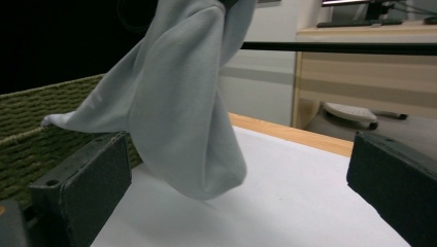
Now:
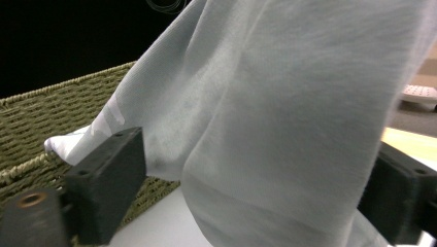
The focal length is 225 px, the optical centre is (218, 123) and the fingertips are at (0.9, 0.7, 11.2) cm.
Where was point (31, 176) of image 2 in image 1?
[31, 141]
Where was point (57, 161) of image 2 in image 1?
[49, 133]
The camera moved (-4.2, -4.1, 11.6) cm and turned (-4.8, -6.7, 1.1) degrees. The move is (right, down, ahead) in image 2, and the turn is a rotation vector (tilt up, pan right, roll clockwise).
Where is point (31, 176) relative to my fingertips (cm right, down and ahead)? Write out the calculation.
Same point in image 1: (31, 141)
Lens distortion: small
Corrected for the turn = (31, 141) rotated by (4.8, 6.7, -1.1) degrees = (72, 124)
Shift in y = 124 − 176 = -52 px
Pixels from centre = 124 − 123 = 1 px
Depth = (focal length × move down − pixels from centre × move ahead) ÷ shift = (225 × (-4.1) − 1 × 11.6) ÷ (-52) = (-922.5 − 11.6) ÷ (-52) = -934.1 ÷ (-52) = 18.0 cm
Right of the camera ≈ -15.1 cm
Down from the camera ≈ 4.3 cm
Offset = (right, down, depth) − fingertips = (-15.1, 4.3, 18.0) − (0.9, 0.7, 11.2) = (-16.0, 3.6, 6.8) cm
Between the fingers? no
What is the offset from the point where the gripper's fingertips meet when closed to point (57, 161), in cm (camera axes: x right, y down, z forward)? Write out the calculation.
Same point in image 1: (49, 133)
Lens distortion: small
Corrected for the turn = (49, 133) rotated by (4.8, 6.7, -1.1) degrees = (87, 117)
Shift in y = 117 − 161 = -44 px
Pixels from centre = 117 − 123 = -6 px
Depth = (focal length × move down − pixels from centre × move ahead) ÷ shift = (225 × (-4.1) − (-6) × 11.6) ÷ (-44) = (-922.5 − (-69.6)) ÷ (-44) = -852.9 ÷ (-44) = 19.4 cm
Right of the camera = (x − centre x) × depth ÷ focal length = (57 − 218) × 19.4 ÷ 225 = -13.9 cm
Down from the camera = (y − centre y) × depth ÷ focal length = (161 − 123) × 19.4 ÷ 225 = 3.3 cm
Offset = (right, down, depth) − fingertips = (-13.9, 3.3, 19.4) − (0.9, 0.7, 11.2) = (-14.8, 2.6, 8.2) cm
Between the fingers? no
